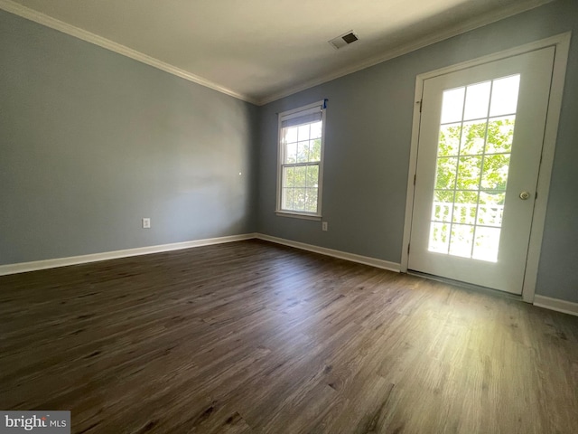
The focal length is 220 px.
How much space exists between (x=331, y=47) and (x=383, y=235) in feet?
7.36

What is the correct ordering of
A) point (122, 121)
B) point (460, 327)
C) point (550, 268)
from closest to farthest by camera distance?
point (460, 327) < point (550, 268) < point (122, 121)

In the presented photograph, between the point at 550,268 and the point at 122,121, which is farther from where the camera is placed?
the point at 122,121

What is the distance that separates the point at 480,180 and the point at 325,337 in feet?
6.65

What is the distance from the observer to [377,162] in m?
2.74

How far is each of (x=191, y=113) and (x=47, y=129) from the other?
1578mm

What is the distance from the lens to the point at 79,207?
97.9 inches

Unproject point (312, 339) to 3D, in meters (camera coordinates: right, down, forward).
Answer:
(0.14, 0.73, 1.35)

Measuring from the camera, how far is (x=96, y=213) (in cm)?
259

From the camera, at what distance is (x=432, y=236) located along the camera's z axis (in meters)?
2.38

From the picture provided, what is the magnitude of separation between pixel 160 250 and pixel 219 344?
2353 mm

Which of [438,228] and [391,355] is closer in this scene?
[391,355]

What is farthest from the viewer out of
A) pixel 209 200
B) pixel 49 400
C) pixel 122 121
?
pixel 209 200

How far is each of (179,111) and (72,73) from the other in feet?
3.55

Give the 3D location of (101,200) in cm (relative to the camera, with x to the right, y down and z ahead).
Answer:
(-219, -19, 262)

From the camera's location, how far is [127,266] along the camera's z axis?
2508 millimetres

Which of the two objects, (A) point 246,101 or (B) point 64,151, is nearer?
(B) point 64,151

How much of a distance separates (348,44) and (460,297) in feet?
9.16

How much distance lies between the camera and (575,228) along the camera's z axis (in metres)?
1.72

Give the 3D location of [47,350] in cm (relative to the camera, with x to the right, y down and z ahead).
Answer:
(-127, 70, 118)

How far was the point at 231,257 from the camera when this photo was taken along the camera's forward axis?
3.03 metres

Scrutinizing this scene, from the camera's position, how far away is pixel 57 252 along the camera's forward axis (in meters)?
2.39

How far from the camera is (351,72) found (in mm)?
2906
